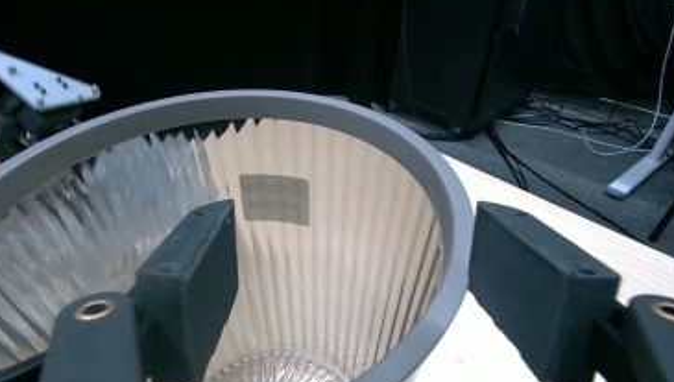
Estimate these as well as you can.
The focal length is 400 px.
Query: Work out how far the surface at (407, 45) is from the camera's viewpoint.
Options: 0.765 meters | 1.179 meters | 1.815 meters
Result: 1.815 meters
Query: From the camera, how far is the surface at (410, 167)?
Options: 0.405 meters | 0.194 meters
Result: 0.194 meters
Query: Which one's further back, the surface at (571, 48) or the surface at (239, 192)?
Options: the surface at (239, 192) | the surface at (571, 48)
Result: the surface at (571, 48)
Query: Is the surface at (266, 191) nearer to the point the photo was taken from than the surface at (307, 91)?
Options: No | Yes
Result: Yes
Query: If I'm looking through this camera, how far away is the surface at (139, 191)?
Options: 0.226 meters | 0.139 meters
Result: 0.226 meters
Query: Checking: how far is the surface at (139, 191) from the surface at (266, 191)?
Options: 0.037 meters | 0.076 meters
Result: 0.076 meters
